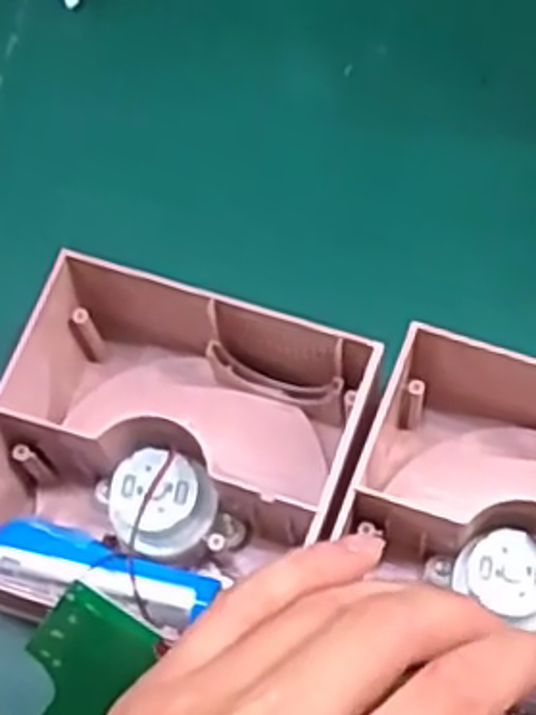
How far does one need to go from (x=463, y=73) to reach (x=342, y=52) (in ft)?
0.146

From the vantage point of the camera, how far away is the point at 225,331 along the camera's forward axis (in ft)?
1.091

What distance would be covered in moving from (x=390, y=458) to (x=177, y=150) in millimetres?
137

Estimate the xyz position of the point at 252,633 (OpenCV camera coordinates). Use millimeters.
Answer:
(-4, 66, 256)

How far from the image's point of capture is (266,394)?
34.6cm

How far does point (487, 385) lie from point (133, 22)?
0.199 meters

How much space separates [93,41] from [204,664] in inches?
10.03

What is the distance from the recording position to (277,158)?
395mm

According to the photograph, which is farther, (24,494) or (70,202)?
(70,202)

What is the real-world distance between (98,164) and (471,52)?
13.7cm

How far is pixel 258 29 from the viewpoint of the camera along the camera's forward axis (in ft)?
1.357

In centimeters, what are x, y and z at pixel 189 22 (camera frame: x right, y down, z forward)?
(-2.8, -12.1, 41.9)

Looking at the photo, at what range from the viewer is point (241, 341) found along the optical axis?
33.4 centimetres

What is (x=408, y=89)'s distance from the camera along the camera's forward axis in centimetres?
39.9

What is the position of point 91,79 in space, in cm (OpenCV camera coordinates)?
(-6.2, -9.8, 41.1)

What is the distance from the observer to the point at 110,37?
1.375 ft

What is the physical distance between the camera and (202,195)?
38.9 centimetres

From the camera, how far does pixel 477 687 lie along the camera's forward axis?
0.754ft

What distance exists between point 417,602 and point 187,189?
189mm

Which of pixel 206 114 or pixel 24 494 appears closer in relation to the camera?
pixel 24 494
